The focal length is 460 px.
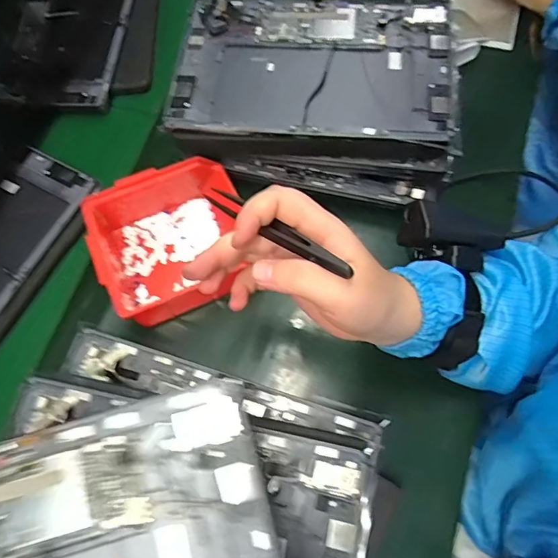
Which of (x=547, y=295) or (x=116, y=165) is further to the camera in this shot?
(x=116, y=165)

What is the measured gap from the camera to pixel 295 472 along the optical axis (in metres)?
0.324

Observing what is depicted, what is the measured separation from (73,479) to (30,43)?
530 millimetres

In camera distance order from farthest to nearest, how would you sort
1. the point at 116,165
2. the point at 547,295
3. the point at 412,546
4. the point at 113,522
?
the point at 116,165 > the point at 412,546 > the point at 547,295 > the point at 113,522

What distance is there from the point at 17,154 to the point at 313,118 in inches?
13.02

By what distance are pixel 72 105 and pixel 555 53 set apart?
531 millimetres

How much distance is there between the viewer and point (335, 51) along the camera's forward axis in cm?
42.7

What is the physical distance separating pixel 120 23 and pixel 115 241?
0.283 m

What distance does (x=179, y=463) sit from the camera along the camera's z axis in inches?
9.86

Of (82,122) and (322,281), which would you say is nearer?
(322,281)

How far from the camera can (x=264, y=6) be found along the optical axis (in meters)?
0.449

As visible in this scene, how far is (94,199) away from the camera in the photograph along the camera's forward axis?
410 mm

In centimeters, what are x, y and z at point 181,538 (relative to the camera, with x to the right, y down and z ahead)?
(-5.0, 13.3, 24.2)

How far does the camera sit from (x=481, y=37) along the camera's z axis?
50.6 centimetres

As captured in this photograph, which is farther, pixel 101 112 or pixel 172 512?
pixel 101 112

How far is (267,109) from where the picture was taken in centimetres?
41.4

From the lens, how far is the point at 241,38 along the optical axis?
1.440 feet

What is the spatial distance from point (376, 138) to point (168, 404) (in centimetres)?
27.3

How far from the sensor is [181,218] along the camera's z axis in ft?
1.526

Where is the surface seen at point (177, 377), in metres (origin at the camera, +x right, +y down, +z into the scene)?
(-0.082, 0.079, 0.375)

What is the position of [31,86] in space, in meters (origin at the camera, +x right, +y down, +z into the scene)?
(-0.285, -0.223, 0.521)

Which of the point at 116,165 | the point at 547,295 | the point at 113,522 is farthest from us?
the point at 116,165

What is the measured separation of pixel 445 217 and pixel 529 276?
0.231 ft
